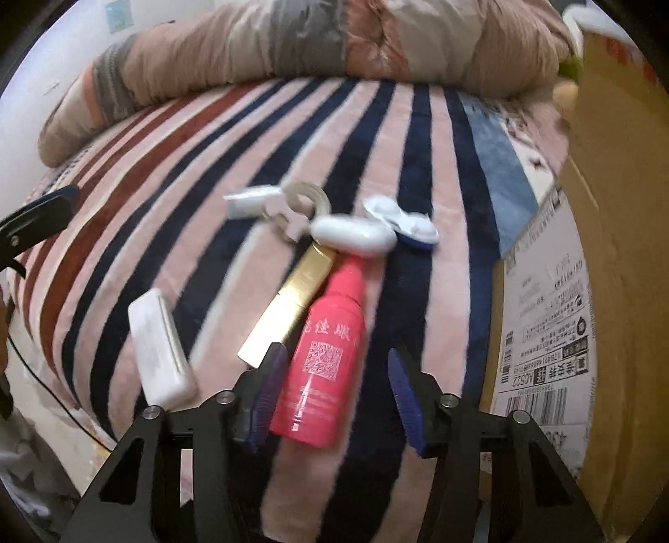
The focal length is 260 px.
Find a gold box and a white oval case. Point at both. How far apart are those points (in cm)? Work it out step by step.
Gold box: at (289, 309), depth ≈ 14.7 cm
White oval case: at (353, 235), depth ≈ 15.7 cm
Difference across the image ≈ 5.9 cm
Depth difference = 15.7 − 14.7 = 1.0 cm
Distance = √(difference across the image² + depth difference²) = √(5.9² + 1.0²) = 6.0 cm
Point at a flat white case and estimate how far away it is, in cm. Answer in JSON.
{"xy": [161, 346], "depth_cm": 13.0}
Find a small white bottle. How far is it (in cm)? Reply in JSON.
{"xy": [251, 201], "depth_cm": 18.7}
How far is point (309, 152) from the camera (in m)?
0.25
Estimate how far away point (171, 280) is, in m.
0.17
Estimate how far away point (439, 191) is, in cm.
21.4
